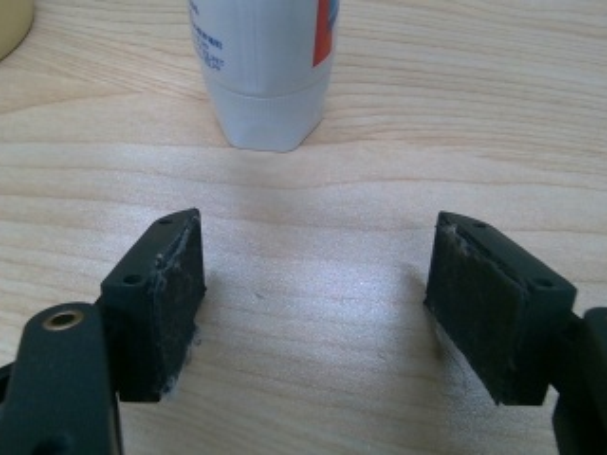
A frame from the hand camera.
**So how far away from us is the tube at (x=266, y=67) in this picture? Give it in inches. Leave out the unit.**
3.9

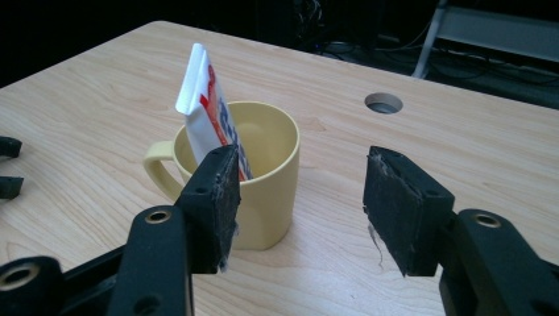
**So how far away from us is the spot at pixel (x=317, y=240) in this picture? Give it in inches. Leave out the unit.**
9.8

